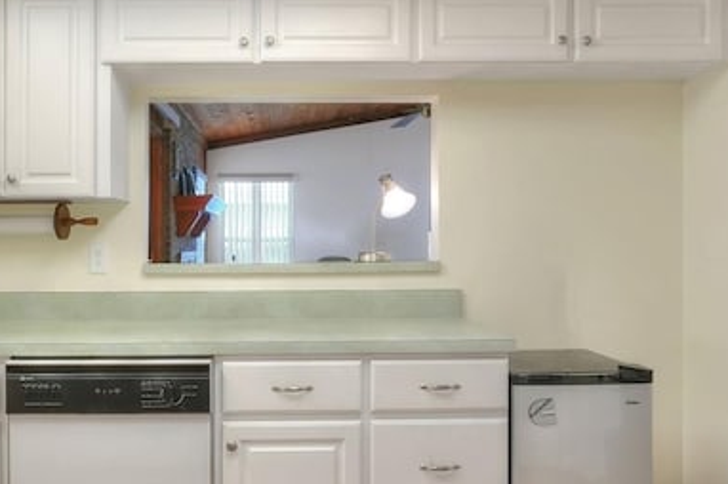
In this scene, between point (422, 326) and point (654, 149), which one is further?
point (654, 149)

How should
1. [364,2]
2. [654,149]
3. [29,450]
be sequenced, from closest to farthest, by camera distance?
[29,450]
[364,2]
[654,149]

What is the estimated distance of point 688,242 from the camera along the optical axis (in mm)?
3133

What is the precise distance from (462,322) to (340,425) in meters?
0.70

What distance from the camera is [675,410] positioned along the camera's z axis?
316cm

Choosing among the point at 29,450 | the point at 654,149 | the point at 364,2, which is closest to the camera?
the point at 29,450

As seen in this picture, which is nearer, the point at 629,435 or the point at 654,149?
the point at 629,435

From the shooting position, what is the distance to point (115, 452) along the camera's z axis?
219 cm

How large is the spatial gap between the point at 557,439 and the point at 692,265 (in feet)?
3.54

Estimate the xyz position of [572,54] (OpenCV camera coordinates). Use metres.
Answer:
(0.69, -0.63, 2.76)

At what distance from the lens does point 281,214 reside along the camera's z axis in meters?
3.12

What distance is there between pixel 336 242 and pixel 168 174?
0.72 meters

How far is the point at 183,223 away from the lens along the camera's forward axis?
2.98 metres

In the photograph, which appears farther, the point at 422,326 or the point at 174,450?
the point at 422,326

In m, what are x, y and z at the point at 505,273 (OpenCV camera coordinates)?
(0.53, 0.12, 3.05)

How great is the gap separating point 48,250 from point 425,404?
1511 millimetres

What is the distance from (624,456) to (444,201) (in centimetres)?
111

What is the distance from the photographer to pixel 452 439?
236 centimetres

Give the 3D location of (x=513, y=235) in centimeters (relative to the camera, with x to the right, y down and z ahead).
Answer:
(56, -2, 306)

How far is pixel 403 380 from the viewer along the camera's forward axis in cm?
234

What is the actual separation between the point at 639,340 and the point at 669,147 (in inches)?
29.3

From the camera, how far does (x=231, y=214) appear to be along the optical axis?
10.2ft

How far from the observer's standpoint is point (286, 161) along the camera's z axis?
3211 mm
